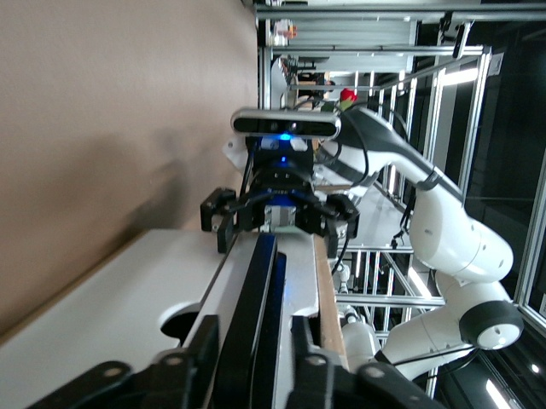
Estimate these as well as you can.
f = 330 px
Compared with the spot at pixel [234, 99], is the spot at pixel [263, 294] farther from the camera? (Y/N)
N
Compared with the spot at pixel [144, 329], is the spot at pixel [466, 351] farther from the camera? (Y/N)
Y
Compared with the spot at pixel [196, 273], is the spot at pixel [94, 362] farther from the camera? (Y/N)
N
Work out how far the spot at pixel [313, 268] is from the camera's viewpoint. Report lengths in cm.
28.5
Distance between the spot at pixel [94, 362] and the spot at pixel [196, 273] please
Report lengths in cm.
10.3
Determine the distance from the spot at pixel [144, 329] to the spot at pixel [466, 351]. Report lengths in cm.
65.1
